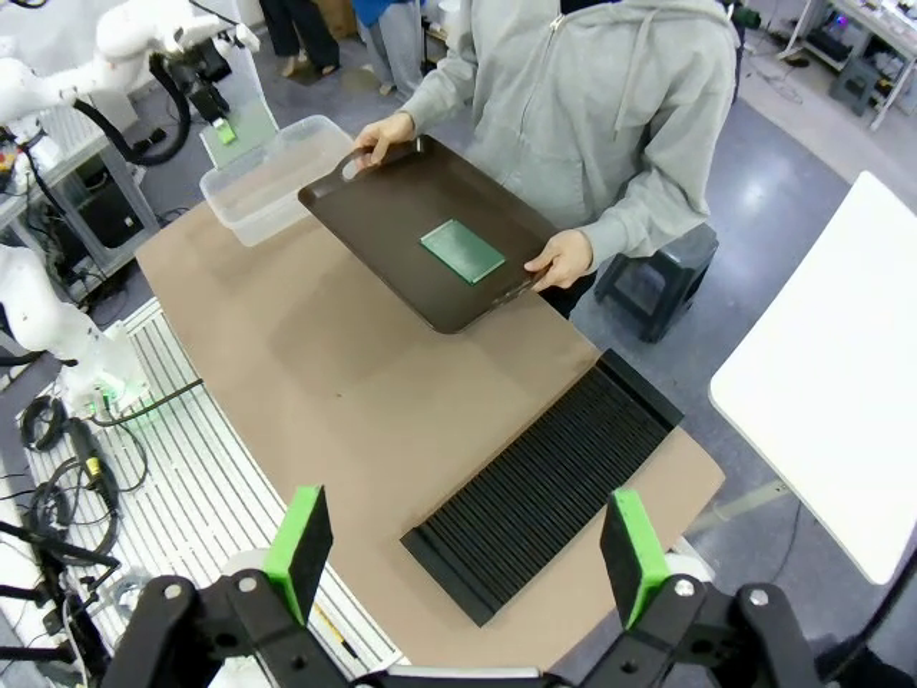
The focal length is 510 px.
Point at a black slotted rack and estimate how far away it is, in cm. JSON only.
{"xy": [553, 482], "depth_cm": 79.0}
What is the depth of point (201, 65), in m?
0.642
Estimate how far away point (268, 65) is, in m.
2.759
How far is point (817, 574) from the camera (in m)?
1.469
